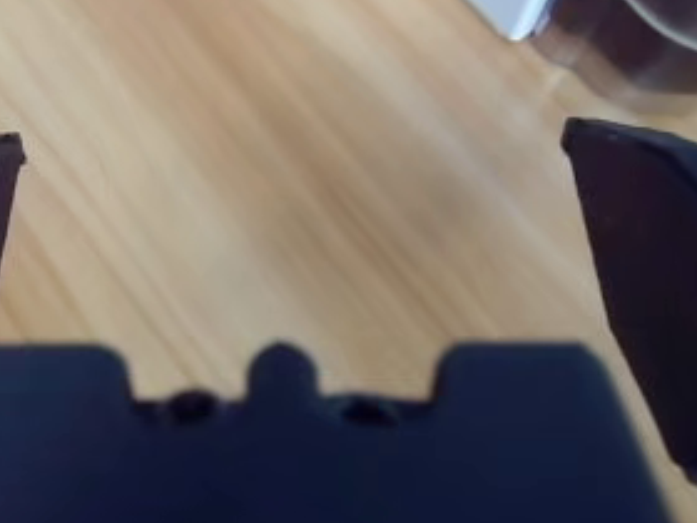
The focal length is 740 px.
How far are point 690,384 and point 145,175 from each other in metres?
0.24

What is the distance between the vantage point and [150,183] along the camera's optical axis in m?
0.29

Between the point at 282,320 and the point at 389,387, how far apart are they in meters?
0.05

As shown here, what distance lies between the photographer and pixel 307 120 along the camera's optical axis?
29.8 centimetres

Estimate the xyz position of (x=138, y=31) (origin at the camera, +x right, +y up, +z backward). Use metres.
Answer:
(-0.091, 0.099, -0.304)

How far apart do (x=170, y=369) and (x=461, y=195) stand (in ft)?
0.43

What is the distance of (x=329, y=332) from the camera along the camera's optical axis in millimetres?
287

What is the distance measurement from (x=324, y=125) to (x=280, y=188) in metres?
0.03

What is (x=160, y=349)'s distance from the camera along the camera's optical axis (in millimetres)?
287

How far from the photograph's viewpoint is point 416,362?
0.28 m

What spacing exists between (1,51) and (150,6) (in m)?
0.07

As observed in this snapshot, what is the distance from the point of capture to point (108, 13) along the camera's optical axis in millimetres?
306

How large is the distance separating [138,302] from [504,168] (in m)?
0.15

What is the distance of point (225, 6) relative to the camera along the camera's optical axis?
1.002ft

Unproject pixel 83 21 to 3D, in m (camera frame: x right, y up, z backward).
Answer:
(-0.116, 0.105, -0.305)

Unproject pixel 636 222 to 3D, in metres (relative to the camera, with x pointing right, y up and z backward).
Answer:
(0.040, 0.006, -0.108)

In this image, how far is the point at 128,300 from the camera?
28.9cm

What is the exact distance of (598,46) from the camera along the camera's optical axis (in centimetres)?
26.7
